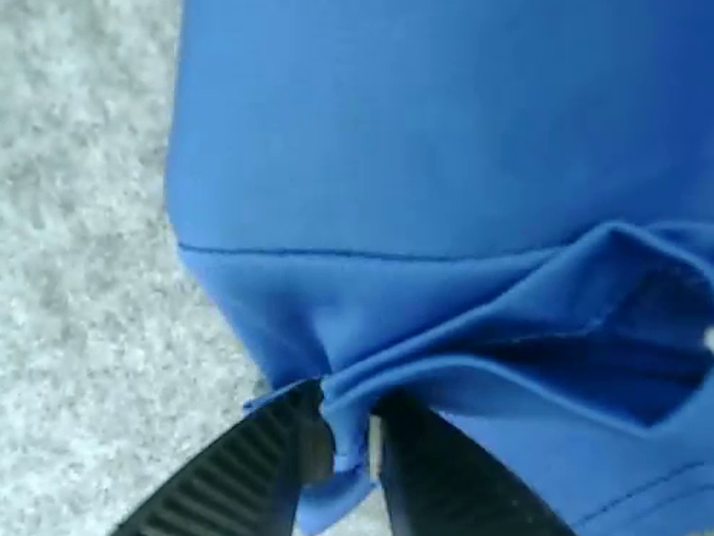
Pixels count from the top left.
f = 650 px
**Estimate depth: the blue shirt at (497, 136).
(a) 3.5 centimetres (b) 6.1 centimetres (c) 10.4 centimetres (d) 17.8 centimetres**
c

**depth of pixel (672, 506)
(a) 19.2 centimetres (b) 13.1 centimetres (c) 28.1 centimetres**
b

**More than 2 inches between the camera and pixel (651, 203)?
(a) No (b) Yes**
b

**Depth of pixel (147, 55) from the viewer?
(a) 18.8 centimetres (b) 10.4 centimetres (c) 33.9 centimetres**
b

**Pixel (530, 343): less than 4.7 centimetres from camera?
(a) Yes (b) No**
b

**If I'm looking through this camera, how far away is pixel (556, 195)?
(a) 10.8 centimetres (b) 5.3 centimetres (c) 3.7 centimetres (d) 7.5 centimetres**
a

